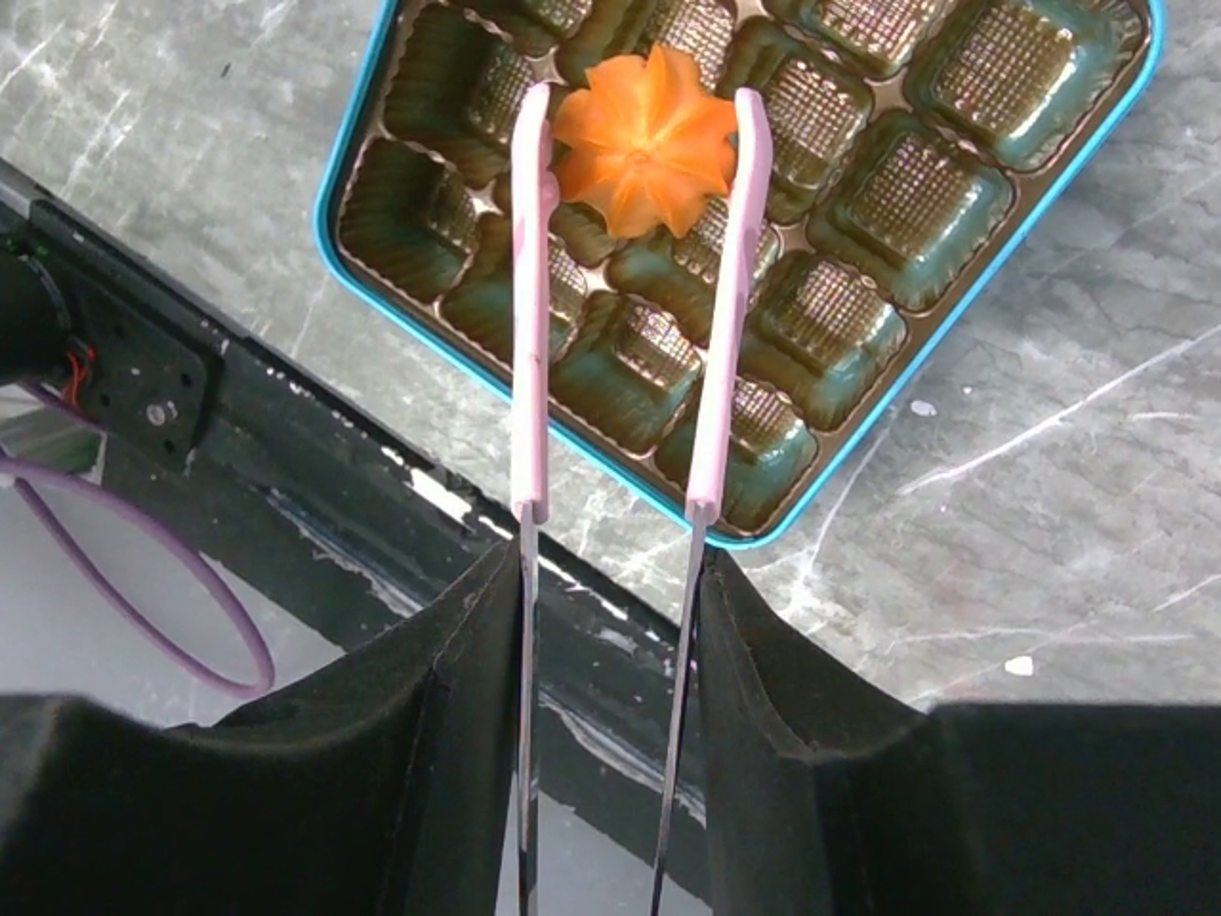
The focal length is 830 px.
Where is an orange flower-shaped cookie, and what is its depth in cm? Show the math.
Pixel: (643, 124)
Edge pixels: (643, 60), (649, 230)
Span in pixels = √((649 - 643)² + (230 - 60)²) = 170 px
Physical span ≈ 3.6 cm
Depth = focal length × physical span / span in pixels = 830 × 3.6 / 170 = 17.6 cm
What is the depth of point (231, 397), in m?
0.382
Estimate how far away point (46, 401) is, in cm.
41.5
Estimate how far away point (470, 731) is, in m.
0.096
